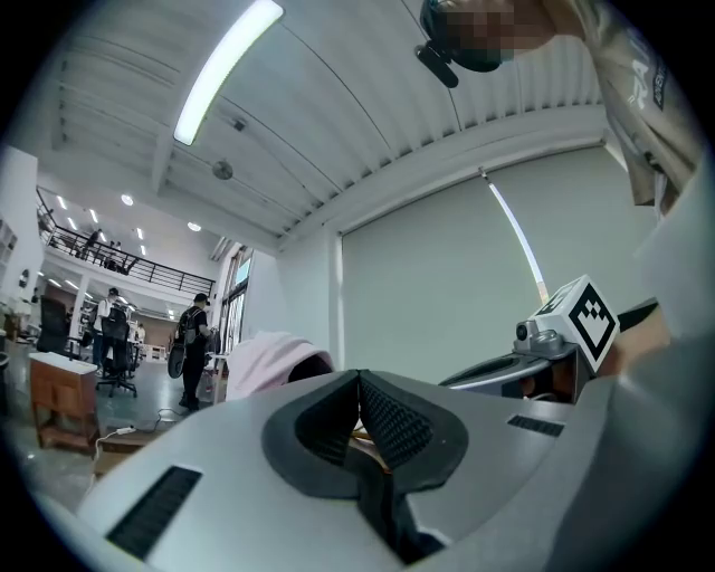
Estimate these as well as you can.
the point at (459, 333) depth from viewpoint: 3.8 ft.
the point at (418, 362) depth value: 4.2 ft.
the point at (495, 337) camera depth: 3.3 ft.
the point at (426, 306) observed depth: 4.4 ft.
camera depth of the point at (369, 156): 4.8 ft.
